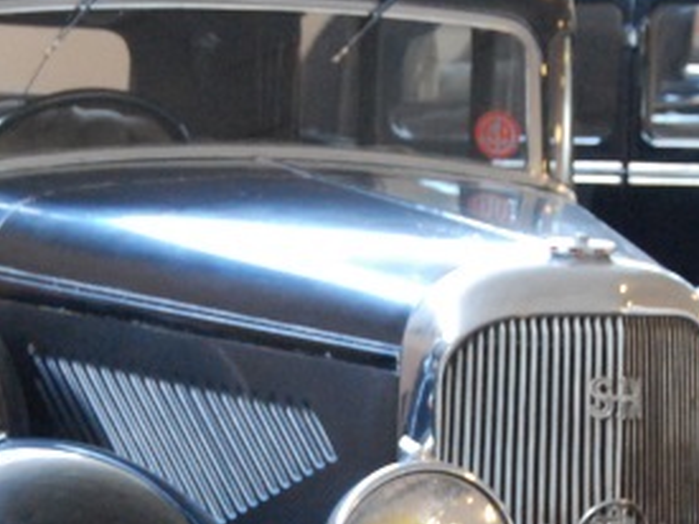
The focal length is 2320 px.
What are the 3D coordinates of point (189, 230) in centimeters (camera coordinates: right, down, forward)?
(-23, -4, 327)

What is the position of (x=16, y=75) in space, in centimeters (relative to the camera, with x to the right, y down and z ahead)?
(-53, -30, 366)

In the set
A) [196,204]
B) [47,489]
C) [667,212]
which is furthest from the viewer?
[667,212]

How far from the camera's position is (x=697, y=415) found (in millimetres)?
2961

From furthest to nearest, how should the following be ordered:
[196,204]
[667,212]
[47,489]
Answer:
[667,212]
[196,204]
[47,489]

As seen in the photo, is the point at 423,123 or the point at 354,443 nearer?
the point at 354,443

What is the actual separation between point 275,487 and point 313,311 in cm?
24

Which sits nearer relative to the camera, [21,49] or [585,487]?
[585,487]

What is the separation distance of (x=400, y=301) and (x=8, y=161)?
3.20 feet

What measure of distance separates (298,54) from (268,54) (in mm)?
58

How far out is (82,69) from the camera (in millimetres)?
3678

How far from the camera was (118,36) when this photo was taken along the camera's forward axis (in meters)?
3.71

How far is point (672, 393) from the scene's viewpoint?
2928 millimetres

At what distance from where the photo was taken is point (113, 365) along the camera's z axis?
329 centimetres

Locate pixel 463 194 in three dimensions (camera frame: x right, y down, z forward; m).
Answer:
(0.18, -0.10, 3.59)

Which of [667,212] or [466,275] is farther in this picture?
[667,212]

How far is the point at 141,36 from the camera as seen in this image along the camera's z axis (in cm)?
373

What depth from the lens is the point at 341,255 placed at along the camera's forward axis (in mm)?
3061

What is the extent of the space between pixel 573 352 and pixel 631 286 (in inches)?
4.9

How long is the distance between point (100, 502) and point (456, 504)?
41 centimetres

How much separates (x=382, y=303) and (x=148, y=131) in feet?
3.13

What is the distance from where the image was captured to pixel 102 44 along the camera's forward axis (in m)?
3.68

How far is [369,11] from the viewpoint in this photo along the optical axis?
3.89m
